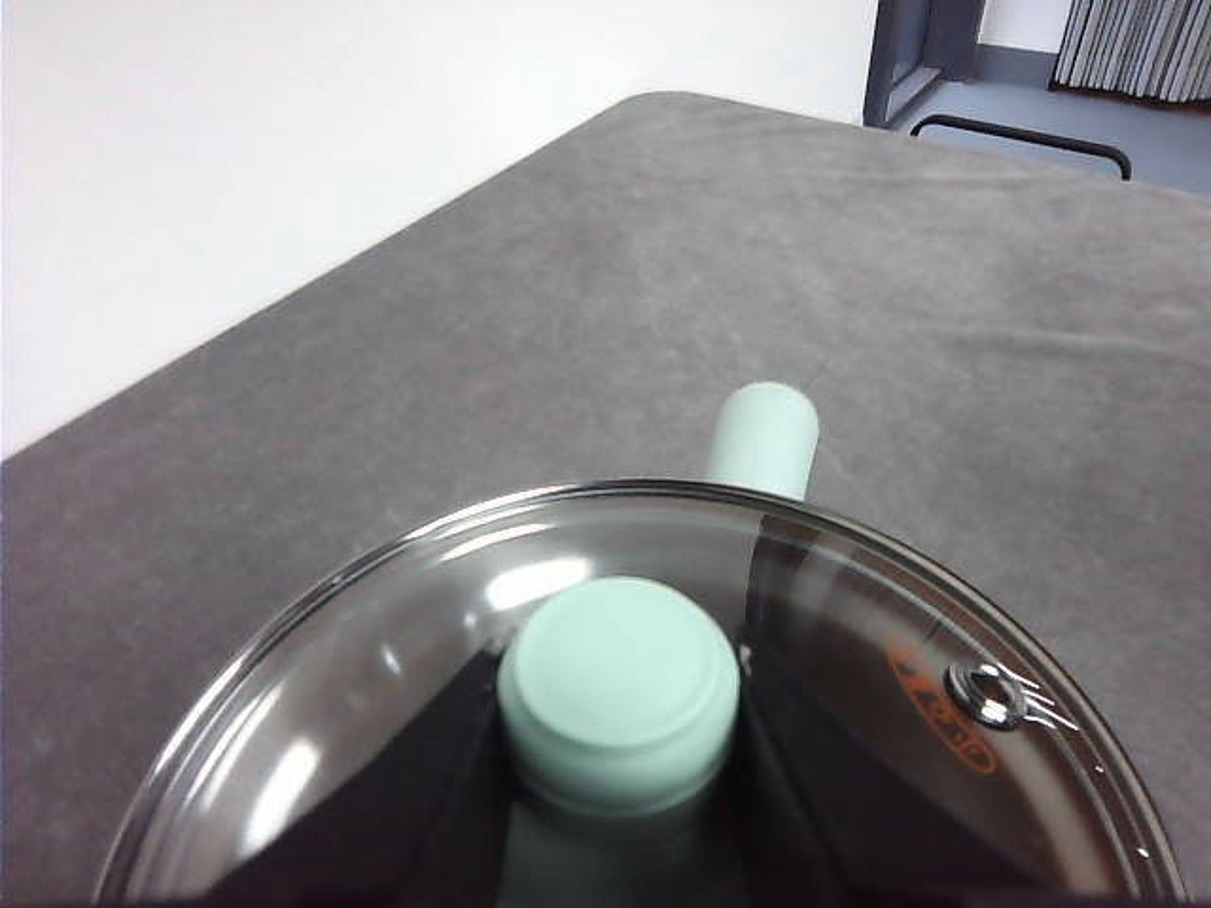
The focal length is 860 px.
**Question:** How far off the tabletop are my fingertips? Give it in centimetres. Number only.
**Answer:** 18.3

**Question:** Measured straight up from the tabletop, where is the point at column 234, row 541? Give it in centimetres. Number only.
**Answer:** 0.0

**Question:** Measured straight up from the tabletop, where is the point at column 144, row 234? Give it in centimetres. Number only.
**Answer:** 7.3

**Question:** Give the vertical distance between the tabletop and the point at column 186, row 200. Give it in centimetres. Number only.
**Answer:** 8.0

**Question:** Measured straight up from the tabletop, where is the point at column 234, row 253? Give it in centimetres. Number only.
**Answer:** 4.1

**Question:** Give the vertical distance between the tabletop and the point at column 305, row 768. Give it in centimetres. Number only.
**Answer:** 14.8

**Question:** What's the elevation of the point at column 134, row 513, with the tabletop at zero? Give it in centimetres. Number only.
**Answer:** 0.0

